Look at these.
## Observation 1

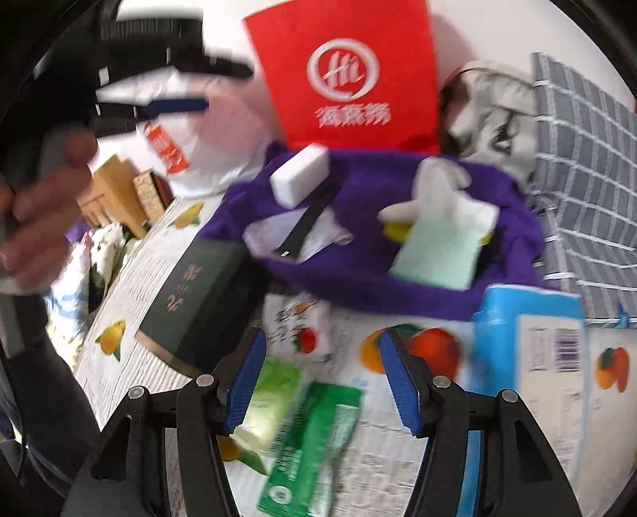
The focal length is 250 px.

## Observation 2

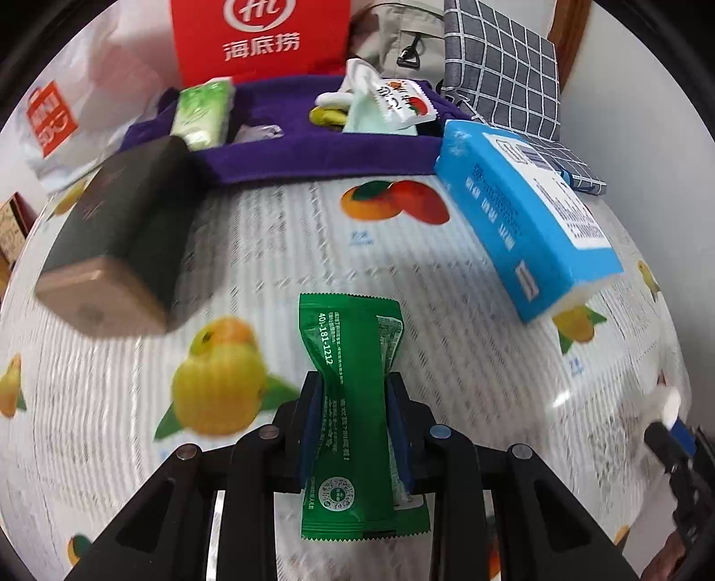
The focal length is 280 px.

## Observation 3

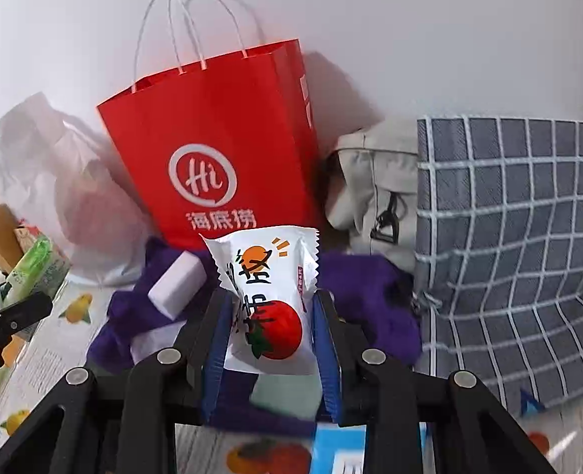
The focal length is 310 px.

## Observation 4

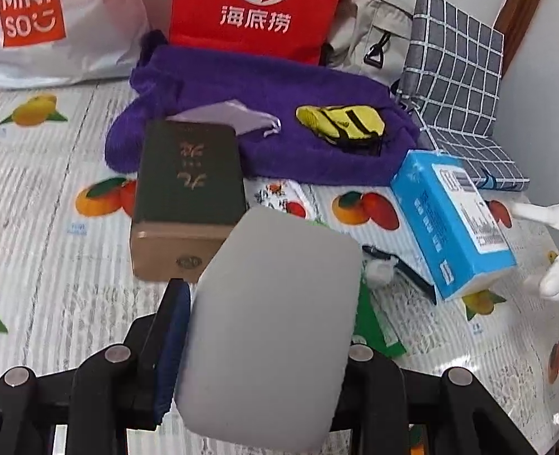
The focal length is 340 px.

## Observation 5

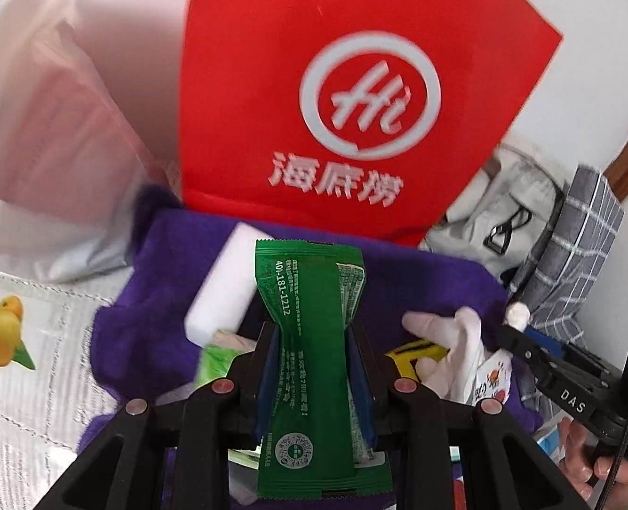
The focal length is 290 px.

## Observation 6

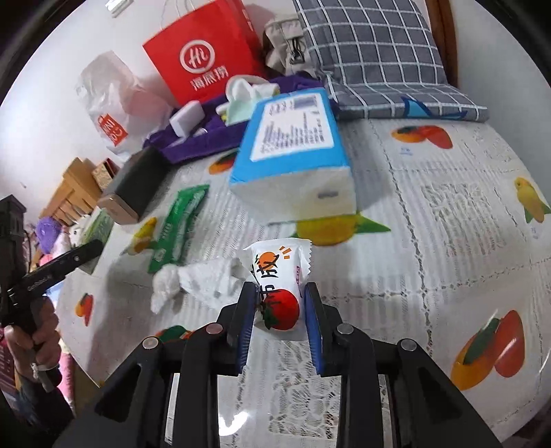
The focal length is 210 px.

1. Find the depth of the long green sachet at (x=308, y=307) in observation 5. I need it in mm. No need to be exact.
Approximately 124 millimetres
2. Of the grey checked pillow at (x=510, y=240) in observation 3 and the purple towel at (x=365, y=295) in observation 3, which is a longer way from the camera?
The purple towel
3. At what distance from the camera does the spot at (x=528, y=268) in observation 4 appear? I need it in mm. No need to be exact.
Approximately 393 millimetres
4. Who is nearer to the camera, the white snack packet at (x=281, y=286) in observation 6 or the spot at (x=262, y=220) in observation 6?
The white snack packet at (x=281, y=286) in observation 6
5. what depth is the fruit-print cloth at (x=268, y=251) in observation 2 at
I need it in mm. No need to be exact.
Approximately 162 millimetres
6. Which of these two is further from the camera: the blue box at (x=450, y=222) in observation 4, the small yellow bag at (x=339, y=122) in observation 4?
The small yellow bag
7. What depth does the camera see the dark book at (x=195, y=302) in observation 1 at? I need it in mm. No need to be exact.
Approximately 175 millimetres
